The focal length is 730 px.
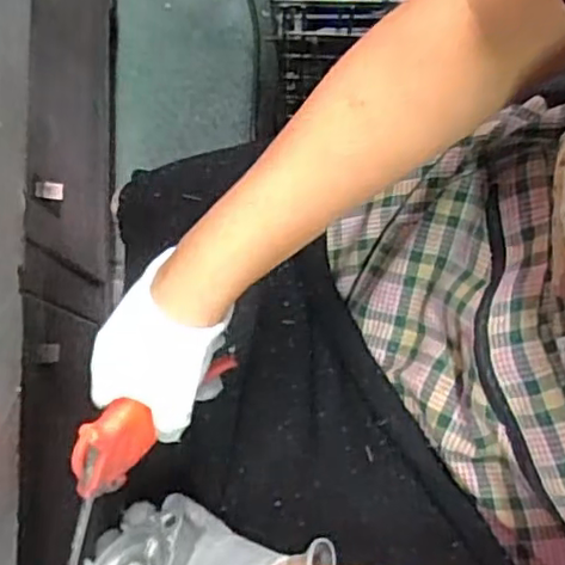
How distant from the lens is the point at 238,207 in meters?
0.401

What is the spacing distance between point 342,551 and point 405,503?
0.056 metres

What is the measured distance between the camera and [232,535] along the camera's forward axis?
20.87 inches

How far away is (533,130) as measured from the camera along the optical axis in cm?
46.5

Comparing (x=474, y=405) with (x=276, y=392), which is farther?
(x=276, y=392)

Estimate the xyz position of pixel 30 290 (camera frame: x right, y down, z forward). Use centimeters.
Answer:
(-25.0, 0.7, 73.4)

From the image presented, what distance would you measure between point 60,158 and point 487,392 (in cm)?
59.2

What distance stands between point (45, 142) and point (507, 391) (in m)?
0.597

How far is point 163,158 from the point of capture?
119.1 cm

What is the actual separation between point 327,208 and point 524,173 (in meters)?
0.130

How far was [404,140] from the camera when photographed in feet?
1.292

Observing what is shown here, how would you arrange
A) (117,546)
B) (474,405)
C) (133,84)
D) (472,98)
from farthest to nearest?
(133,84), (117,546), (474,405), (472,98)

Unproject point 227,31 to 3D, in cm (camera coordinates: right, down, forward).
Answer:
(-9.7, -44.5, 127.0)

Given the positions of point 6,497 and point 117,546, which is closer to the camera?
point 6,497

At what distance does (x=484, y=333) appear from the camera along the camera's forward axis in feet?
1.398

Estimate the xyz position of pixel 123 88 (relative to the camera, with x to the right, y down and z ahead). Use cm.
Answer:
(-26.9, -32.9, 122.8)

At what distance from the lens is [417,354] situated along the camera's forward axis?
50.2cm

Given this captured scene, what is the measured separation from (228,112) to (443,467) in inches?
34.83

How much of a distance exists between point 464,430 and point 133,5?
105.9 centimetres

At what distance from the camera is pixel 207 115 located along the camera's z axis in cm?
124.1

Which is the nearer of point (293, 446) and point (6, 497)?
point (6, 497)

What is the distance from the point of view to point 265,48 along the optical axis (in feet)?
4.211

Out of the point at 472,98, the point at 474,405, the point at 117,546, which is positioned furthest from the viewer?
the point at 117,546
